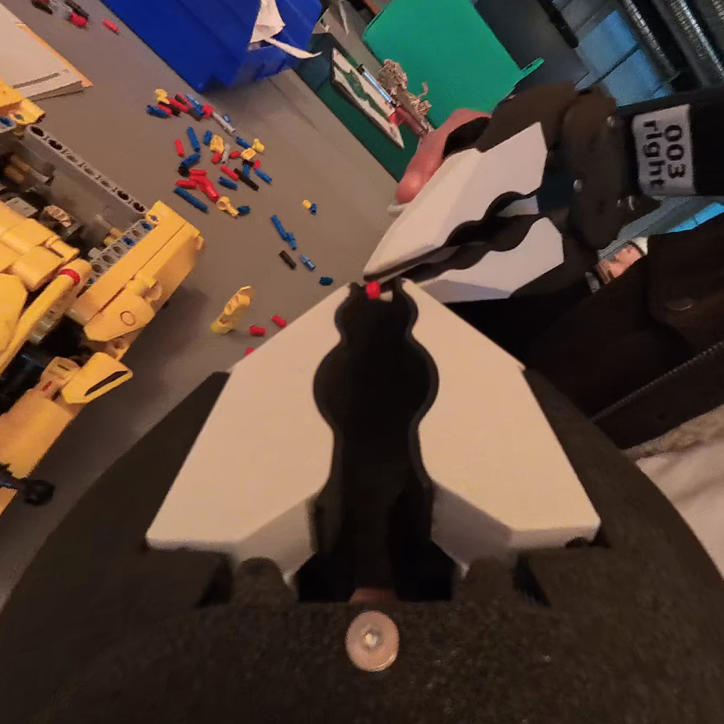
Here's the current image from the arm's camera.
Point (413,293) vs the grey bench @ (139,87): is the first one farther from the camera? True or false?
False
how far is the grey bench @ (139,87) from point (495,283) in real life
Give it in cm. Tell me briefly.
Roughly 33.3 cm in a straight line.
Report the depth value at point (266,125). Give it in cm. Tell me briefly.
Estimated at 46.4 cm.
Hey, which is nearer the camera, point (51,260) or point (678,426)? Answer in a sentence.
Point (51,260) is closest.
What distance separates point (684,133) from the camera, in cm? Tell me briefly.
Approximately 18.0 cm.
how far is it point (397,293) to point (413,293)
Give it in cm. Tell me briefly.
About 0.6 cm apart.
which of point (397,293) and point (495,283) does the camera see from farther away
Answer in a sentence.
It's point (495,283).
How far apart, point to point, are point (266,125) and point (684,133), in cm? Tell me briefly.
~40.2 cm
